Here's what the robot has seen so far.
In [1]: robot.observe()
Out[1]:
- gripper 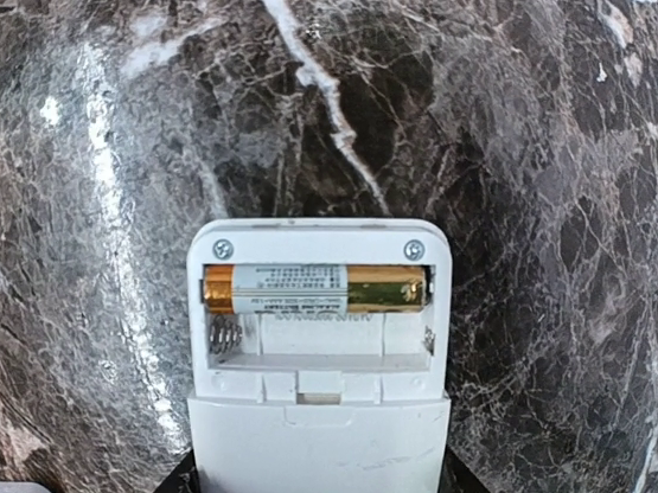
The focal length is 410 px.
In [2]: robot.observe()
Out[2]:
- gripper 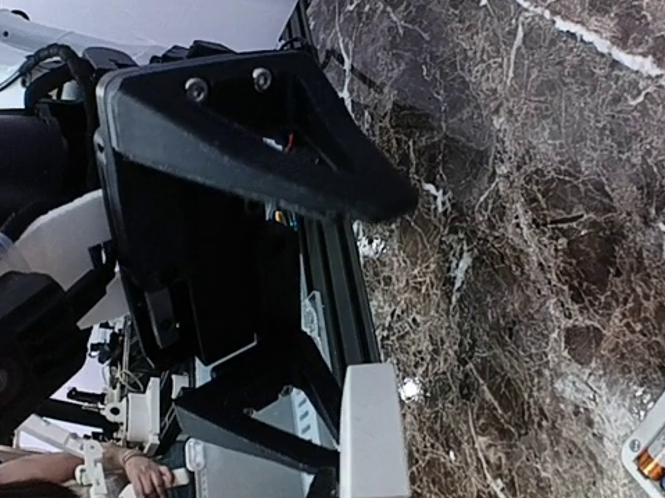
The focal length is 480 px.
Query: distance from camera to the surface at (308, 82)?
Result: 131 millimeters.
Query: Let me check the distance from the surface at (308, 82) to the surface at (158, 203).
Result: 57 millimeters.
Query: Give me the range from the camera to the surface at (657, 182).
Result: 137 millimeters.
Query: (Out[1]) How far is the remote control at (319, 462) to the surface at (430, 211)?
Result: 61 millimeters.
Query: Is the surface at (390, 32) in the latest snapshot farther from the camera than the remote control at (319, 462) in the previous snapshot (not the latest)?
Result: Yes.
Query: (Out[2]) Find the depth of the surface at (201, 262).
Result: 149 millimeters.
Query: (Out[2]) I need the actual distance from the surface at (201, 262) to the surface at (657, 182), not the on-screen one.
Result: 157 millimeters.
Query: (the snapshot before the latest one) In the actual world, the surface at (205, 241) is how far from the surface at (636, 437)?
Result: 150 millimeters.
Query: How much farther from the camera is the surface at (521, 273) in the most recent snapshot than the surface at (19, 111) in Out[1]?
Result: 108 millimeters.
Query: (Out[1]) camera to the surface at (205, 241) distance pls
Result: 77 millimeters.
